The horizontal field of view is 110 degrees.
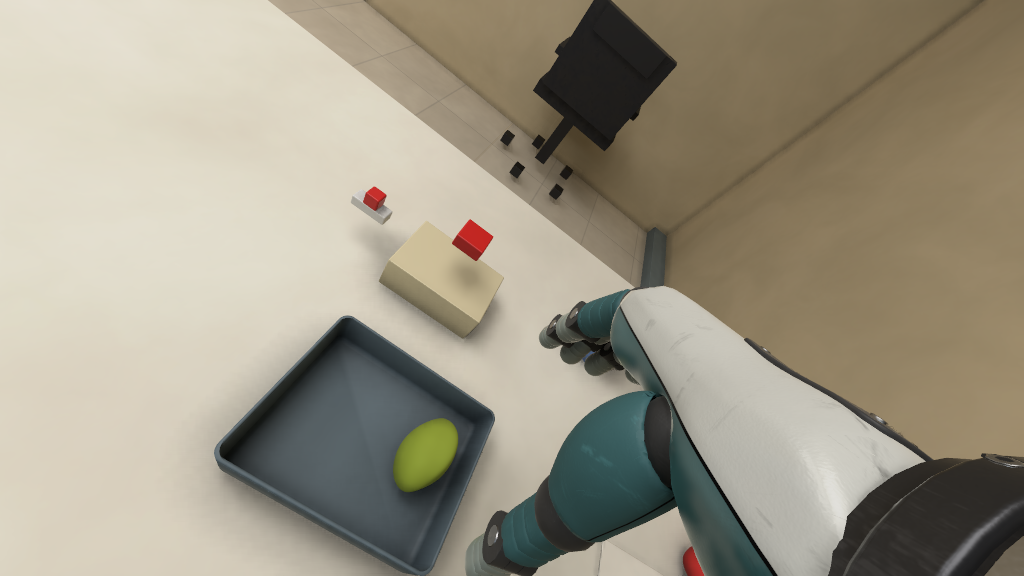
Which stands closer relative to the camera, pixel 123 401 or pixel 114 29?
pixel 123 401

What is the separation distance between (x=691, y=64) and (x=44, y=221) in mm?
2491

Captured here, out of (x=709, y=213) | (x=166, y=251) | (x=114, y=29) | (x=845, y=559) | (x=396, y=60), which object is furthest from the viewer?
(x=709, y=213)

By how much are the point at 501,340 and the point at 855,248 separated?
1.538 meters

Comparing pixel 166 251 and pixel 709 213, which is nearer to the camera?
pixel 166 251

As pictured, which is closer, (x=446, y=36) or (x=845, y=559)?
(x=845, y=559)

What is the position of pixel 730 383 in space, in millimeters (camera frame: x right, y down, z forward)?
(47, 21, 78)

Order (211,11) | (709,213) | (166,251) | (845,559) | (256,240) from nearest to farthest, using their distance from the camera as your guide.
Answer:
(845,559) < (166,251) < (256,240) < (211,11) < (709,213)

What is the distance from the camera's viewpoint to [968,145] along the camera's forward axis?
121.2 cm

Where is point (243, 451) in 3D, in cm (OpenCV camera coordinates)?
(-22.5, 13.7, 30.3)

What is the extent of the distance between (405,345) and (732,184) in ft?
8.397

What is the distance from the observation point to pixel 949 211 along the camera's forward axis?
1.134 m

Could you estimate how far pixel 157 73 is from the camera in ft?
1.448

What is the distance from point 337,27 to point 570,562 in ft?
8.671

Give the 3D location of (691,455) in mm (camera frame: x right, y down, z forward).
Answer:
(37, 34, 74)

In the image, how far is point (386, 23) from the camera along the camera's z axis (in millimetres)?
2344

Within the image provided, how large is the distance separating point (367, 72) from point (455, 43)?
0.680m

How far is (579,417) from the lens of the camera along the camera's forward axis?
1.661 ft

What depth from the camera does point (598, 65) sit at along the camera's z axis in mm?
1635

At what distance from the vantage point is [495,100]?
2.479 meters

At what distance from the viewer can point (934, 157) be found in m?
1.288

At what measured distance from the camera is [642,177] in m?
2.488

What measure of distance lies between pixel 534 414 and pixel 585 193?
2.305 meters
